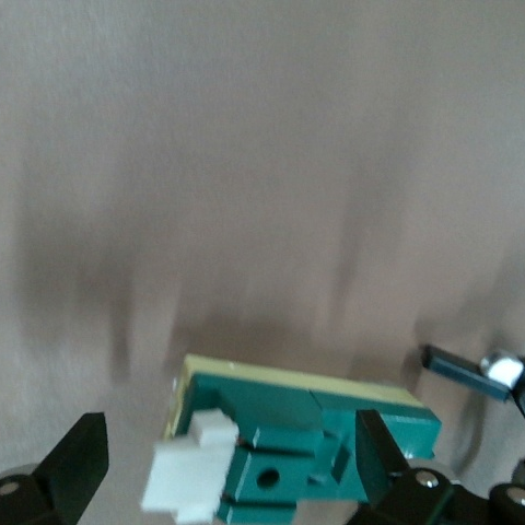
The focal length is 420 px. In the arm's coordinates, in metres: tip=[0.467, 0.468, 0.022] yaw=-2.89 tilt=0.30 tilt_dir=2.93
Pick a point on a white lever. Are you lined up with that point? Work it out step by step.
White lever: pixel (194, 474)
Going straight down, the gripper lands at: (231, 418)
Error right in the image ≈ -0.018 m
Error up in the image ≈ -0.006 m
Image right, in the arm's axes = (cos(yaw), sin(yaw)) = (cos(-2.89), sin(-2.89)) = (-0.969, -0.249)
Image up, in the arm's axes = (-sin(yaw), cos(yaw)) = (0.249, -0.969)
Move = error right × image right + error up × image up = -0.018 × (-0.969, -0.249) + (-0.006) × (0.249, -0.969) = (0.016, 0.010) m
New position = tip + move = (0.467, 0.468) + (0.016, 0.010) = (0.483, 0.478) m
Distance to move = √(0.016² + 0.010²) = 0.019 m
Lined up (within 0.02 m)? 0.019 < 0.02, so yes
